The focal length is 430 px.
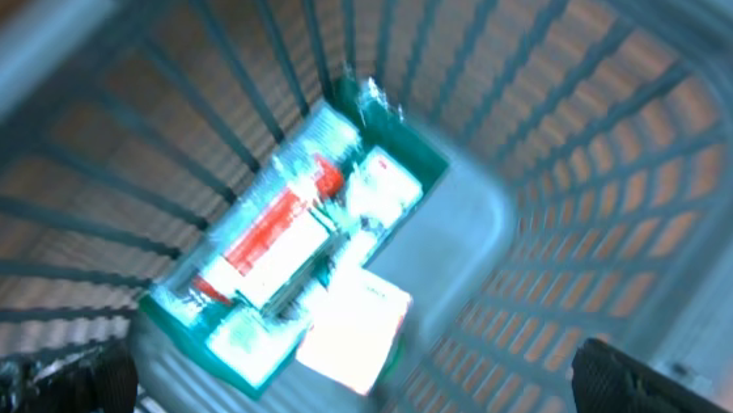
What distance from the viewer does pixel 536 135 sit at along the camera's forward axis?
0.313 metres

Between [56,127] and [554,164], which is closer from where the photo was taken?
[56,127]

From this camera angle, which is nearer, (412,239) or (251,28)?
(251,28)

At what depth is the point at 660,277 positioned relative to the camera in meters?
0.183

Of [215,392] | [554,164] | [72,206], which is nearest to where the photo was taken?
[72,206]

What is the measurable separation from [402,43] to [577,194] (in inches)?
6.63

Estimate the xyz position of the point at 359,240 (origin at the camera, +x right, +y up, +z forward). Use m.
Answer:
(-0.007, -0.031, 0.388)

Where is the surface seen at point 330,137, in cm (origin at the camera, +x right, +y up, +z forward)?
(-3.3, 6.4, 39.3)

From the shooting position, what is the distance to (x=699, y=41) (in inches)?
7.42

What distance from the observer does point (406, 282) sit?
394 millimetres

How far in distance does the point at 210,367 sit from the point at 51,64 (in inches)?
10.99

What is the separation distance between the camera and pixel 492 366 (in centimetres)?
25.9

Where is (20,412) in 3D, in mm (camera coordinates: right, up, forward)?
(-52, -31, 62)

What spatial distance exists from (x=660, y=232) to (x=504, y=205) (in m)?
0.197

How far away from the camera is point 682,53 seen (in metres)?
0.197

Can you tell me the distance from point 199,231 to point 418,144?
0.211m

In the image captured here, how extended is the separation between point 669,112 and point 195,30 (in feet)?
0.813

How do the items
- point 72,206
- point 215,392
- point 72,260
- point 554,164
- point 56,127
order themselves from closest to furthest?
point 56,127 < point 72,206 < point 72,260 < point 554,164 < point 215,392

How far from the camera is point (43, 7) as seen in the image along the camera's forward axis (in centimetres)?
16.8

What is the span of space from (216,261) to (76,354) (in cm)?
12.7

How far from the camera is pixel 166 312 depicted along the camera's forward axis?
36.9cm

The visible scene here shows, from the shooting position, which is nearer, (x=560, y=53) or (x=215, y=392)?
(x=560, y=53)

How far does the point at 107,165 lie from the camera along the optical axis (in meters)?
0.237
